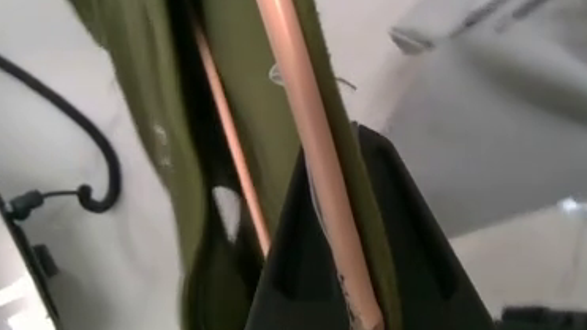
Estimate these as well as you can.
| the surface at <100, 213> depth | 0.95 m. |
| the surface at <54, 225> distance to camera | 0.93 m. |
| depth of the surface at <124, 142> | 0.99 m. |
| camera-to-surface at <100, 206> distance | 0.95 m. |
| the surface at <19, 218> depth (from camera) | 0.74 m. |
